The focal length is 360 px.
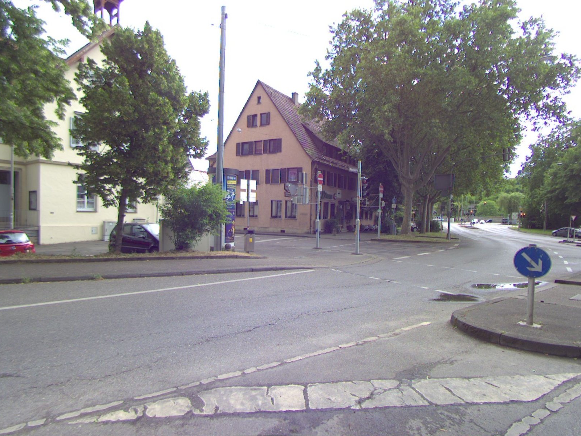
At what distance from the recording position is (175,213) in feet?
37.7

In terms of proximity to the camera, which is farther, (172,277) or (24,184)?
(24,184)

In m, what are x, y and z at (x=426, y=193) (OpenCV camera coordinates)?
(17.11, -2.94, 46.14)

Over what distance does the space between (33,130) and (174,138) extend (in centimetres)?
528

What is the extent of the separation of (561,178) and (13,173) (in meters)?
72.5

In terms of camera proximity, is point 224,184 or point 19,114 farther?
point 224,184

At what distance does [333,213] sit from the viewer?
1463 inches

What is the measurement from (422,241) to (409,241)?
4.08 feet

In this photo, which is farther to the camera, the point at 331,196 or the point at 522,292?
the point at 331,196

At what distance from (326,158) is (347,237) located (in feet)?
36.6

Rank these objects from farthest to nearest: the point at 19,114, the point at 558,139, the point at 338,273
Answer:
the point at 558,139 → the point at 19,114 → the point at 338,273

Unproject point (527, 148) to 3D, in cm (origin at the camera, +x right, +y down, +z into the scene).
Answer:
(5231, -1474, 8205)

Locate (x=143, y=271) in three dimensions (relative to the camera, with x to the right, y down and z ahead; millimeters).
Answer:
(-3544, 1228, 8405)

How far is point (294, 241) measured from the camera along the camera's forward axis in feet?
74.5

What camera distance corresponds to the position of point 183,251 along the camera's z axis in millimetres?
11221

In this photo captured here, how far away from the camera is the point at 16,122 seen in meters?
12.0

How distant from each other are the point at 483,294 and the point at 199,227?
866 centimetres

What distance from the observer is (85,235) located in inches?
851

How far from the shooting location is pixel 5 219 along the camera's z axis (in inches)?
794

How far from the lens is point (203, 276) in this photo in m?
8.64

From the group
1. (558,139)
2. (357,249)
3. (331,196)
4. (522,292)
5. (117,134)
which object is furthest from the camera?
(558,139)

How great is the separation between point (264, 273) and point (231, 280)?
4.04ft

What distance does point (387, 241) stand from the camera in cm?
2413
